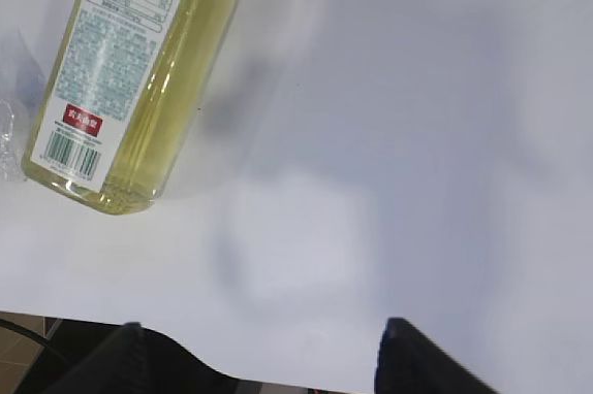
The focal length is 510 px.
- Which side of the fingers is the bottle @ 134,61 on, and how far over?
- Left: 53 mm
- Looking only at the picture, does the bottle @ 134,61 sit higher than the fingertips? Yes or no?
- Yes
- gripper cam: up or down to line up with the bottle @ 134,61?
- Up
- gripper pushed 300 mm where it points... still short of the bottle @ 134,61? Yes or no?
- No
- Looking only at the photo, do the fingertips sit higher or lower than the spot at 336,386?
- Higher
